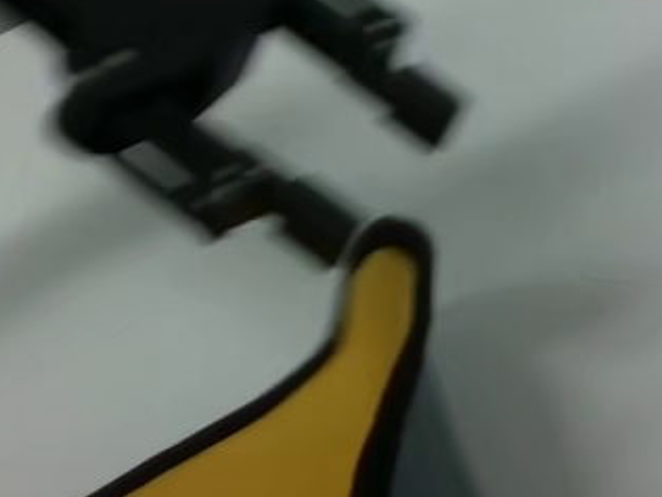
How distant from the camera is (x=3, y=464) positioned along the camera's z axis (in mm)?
447

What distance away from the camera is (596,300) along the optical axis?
17.15 inches

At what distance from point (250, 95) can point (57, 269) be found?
13.9cm

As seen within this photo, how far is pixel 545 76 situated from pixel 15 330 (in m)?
0.254

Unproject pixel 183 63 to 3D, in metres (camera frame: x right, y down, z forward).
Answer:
(-0.040, -0.050, 0.340)

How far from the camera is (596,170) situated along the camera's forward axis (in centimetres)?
49.8

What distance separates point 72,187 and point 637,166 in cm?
26.4

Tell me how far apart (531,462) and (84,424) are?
0.165 m

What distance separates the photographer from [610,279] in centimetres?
44.3

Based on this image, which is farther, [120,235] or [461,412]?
[120,235]

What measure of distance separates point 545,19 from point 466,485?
0.974 ft

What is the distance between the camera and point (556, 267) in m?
0.456

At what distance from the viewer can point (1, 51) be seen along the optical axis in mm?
748

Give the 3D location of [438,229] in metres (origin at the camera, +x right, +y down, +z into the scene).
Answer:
(0.042, -0.007, 0.493)

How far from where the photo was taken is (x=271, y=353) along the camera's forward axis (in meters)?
0.463

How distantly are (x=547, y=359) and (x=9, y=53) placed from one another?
44.2 centimetres

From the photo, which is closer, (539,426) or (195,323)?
(539,426)

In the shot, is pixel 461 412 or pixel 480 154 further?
pixel 480 154

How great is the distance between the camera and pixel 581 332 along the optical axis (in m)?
0.424

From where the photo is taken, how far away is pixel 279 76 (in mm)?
630

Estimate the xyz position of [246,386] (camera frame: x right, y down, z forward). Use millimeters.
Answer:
(-30, 49, 451)
